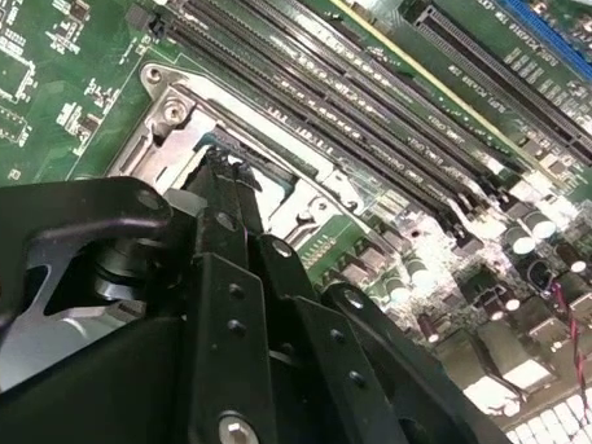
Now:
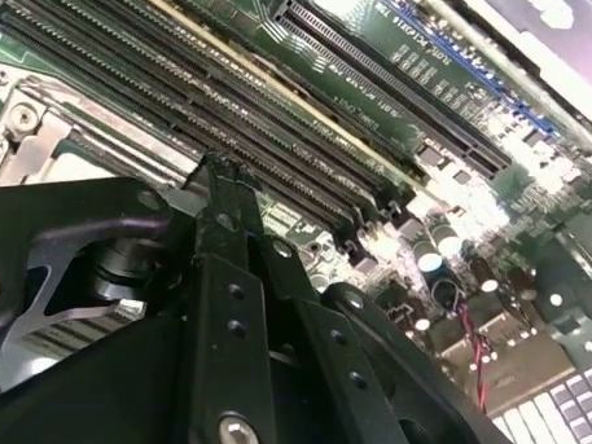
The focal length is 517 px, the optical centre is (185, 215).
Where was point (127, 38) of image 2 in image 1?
[273, 41]
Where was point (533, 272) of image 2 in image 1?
out of view
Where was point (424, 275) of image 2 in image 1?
[517, 257]
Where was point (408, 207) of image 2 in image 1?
[512, 193]
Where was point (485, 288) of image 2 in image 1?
[574, 268]
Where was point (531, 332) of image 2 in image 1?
out of view
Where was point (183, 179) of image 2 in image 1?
[306, 169]
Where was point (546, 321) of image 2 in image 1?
out of view
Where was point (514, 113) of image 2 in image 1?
out of view
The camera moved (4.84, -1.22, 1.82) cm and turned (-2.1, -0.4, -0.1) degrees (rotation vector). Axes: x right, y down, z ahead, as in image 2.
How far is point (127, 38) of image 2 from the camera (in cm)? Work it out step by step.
Match in image 1: (273, 41)
Lens distortion: small
Without the rotation = (273, 41) rotated by (2.1, 0.4, 0.1) degrees = (278, 20)
Disparity in x = 278 - 127 = 151 px
Pixels from centre = 278 - 185 = 93 px
Depth = (focal length · move right - pixels from centre · move ahead) / disparity = (517 · 4.84 - 93 · 1.82) / 151 = (2502.28 - 169.26) / 151 = 2333.02 / 151 = 15.5 cm
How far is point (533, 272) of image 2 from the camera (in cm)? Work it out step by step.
Match in image 1: out of view, so can't triangulate
Depth ≈ 19.3 cm
